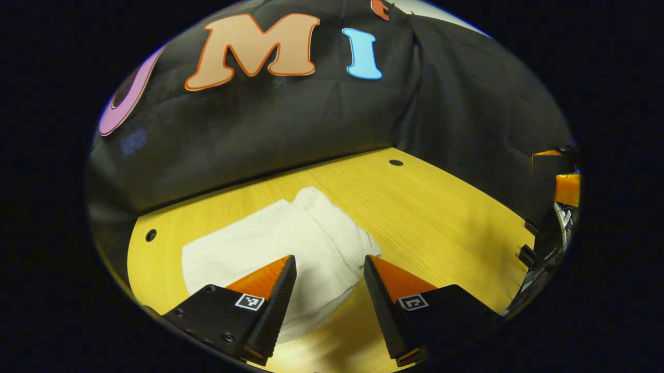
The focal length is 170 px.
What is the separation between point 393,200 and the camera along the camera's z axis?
364 mm

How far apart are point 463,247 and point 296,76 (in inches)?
21.79

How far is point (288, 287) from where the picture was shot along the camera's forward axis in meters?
0.107

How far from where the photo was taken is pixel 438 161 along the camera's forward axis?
2.196 feet

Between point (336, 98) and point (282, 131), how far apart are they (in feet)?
0.600

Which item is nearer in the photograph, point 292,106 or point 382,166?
point 292,106

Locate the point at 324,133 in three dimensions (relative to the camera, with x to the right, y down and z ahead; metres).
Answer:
(-0.022, -0.172, 0.454)

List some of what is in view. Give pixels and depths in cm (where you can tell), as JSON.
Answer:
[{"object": "yellow wooden table", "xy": [441, 217], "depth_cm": 30.4}, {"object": "white trousers", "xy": [290, 238]}]

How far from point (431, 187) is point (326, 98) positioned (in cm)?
40.0

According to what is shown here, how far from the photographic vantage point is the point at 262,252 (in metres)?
0.221

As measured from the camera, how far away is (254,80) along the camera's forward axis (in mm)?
264

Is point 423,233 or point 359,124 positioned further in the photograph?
point 359,124

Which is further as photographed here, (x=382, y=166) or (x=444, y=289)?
(x=382, y=166)

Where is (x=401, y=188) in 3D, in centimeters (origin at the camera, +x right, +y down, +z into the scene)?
(18.1, 0.6, 40.8)

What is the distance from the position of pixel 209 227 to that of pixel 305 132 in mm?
353

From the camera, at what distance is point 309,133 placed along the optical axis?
431 mm

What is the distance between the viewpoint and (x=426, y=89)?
0.545 metres

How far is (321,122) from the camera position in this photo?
1.402ft
